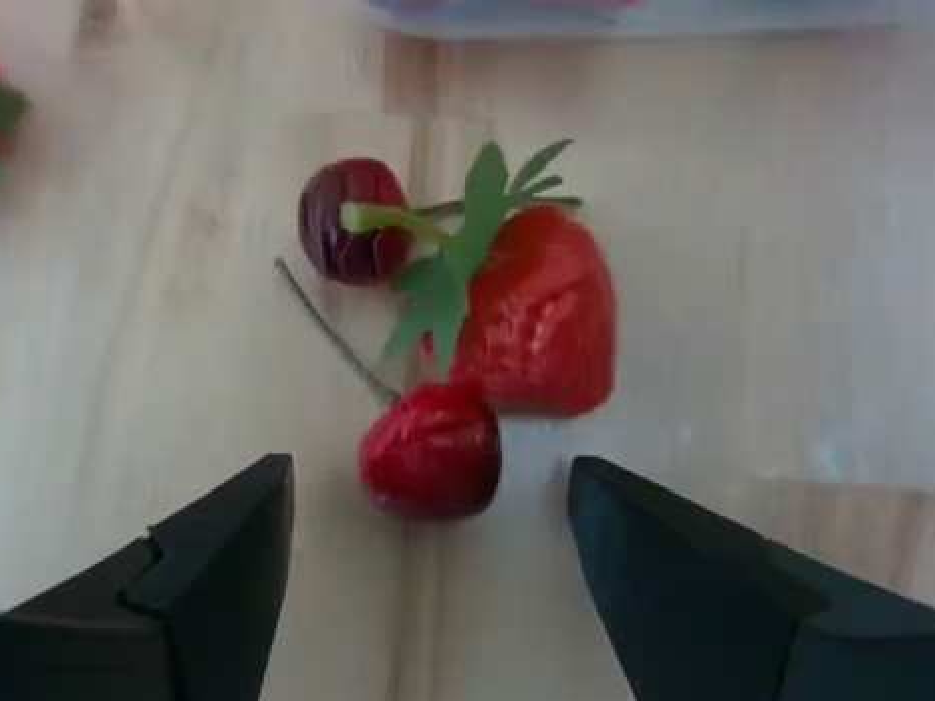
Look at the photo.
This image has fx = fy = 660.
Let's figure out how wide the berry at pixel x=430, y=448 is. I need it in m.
0.022
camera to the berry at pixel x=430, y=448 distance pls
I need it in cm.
10.0
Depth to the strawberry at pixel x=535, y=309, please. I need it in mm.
94
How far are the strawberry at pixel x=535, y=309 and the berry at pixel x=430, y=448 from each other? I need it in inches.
1.0
